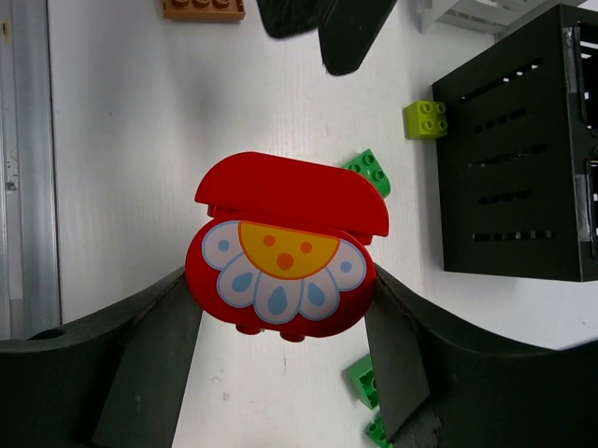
The distance from the camera to the surface at (376, 428) comes out to 12.4 inches.
Comparing the surface at (163, 84) and the surface at (451, 149), the more distant object is the surface at (451, 149).
The vector from the surface at (163, 84) to the surface at (438, 150) has a length of 10.1 inches.
The surface at (249, 281) and the surface at (451, 149) are 11.4 inches apart.
